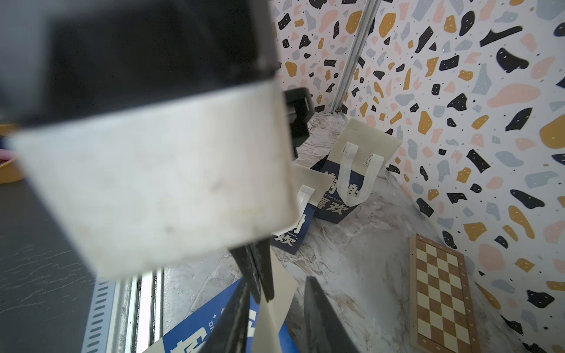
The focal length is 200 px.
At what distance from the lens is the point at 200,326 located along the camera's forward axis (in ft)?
1.136

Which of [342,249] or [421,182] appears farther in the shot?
[421,182]

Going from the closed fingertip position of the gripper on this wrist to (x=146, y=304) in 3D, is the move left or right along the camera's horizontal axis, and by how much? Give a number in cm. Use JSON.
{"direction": "left", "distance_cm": 27.0}

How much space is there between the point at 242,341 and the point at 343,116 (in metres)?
0.936

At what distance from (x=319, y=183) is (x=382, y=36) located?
2.001ft

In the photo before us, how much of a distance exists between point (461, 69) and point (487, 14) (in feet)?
0.324

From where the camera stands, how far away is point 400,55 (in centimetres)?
61.4

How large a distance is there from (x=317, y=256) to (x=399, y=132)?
47.7 cm

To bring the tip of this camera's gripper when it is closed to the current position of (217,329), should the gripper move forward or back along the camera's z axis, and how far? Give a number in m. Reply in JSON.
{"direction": "back", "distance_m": 0.030}

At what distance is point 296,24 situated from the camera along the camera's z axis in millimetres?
649

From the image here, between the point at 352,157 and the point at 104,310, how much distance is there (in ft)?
1.896

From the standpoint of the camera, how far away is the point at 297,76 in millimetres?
781

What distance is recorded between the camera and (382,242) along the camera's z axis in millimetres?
539

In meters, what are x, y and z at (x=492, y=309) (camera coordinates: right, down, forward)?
(0.522, 0.305, 0.481)

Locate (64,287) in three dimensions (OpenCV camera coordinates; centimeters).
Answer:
(-43.7, 21.4, 40.3)

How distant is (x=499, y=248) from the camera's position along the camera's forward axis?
466 mm

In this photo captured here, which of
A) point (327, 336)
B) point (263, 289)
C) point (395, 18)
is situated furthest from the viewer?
point (395, 18)

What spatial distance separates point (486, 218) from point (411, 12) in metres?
0.549

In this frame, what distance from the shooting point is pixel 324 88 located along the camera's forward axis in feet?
2.815

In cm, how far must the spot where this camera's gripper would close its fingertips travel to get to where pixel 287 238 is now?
34.4

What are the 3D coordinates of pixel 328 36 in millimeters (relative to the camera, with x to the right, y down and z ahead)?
(180, -462, 706)

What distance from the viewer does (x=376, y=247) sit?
529 mm

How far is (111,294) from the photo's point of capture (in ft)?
1.329

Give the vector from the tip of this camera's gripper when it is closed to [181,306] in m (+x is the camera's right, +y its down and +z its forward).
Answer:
(-0.201, 0.202, 0.312)

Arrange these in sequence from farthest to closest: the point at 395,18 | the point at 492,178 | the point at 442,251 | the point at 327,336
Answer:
1. the point at 395,18
2. the point at 442,251
3. the point at 492,178
4. the point at 327,336

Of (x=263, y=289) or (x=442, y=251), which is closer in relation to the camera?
(x=263, y=289)

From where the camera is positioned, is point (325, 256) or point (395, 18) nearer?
point (325, 256)
